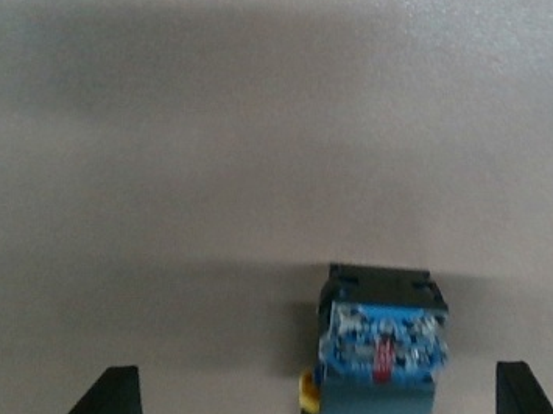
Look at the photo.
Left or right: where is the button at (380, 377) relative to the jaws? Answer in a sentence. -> To center on the button at (380, 377), the arm must translate right.
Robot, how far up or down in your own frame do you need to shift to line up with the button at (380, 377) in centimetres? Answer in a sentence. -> In the wrist view, the vertical jog that puts the tool tip in line with the button at (380, 377) is 0.3 centimeters down.
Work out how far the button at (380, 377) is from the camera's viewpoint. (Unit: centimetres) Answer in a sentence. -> The distance between the lens and the button at (380, 377) is 16.9 centimeters.
